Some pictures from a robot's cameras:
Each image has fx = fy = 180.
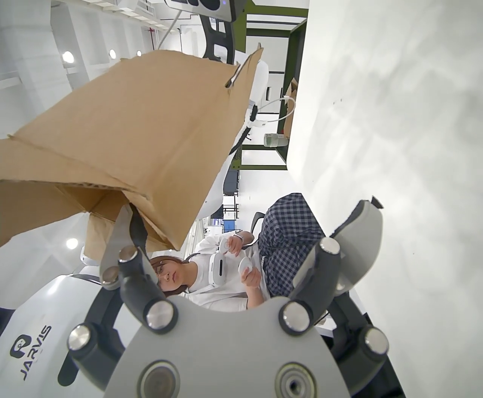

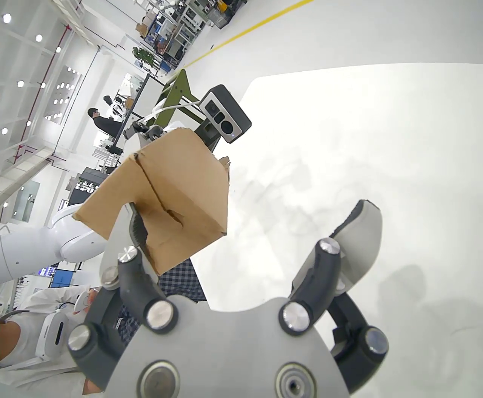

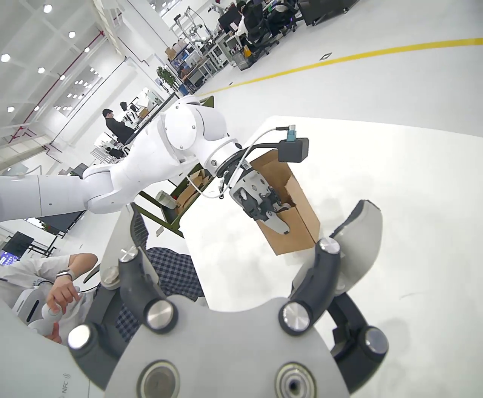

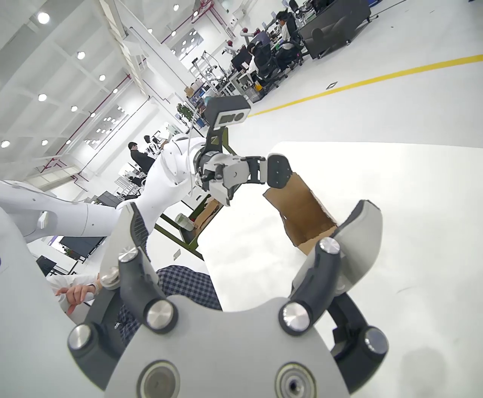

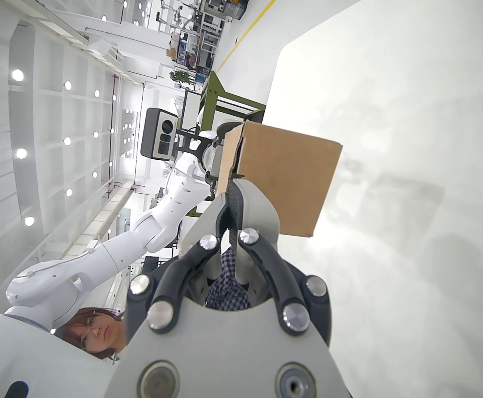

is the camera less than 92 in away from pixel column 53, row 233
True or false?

false

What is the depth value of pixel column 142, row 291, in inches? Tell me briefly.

About 2.6 in from the camera.

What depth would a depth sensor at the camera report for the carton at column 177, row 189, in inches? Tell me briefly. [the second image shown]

About 4.7 in.

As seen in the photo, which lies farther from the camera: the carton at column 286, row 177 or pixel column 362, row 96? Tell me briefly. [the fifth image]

Pixel column 362, row 96 is further.

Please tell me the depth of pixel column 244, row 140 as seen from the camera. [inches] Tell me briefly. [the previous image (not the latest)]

Maybe 113.0 in.

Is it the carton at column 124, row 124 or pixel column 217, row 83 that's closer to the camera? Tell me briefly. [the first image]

The closer one is the carton at column 124, row 124.

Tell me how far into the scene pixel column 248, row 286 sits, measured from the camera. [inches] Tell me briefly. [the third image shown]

Roughly 15.4 in.

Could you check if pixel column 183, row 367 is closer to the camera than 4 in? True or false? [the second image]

true

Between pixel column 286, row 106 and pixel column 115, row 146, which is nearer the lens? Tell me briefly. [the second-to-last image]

pixel column 286, row 106

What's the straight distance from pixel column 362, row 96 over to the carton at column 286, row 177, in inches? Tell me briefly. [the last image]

Somewhere around 10.0 in.

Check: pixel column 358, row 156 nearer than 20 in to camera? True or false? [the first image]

true

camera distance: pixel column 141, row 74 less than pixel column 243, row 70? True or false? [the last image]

false

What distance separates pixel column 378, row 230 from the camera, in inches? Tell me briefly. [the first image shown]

3.1 in.

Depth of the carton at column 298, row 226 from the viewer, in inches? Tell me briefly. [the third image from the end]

Roughly 11.8 in.

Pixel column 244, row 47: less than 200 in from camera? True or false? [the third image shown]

true

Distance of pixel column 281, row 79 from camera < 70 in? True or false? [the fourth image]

false

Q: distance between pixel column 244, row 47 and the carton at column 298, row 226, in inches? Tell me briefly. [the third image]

Close to 142.1 in.

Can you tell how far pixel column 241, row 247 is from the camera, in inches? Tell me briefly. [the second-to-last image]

Roughly 22.5 in from the viewpoint.

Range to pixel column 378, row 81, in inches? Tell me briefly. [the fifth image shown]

It's about 10.0 in away.

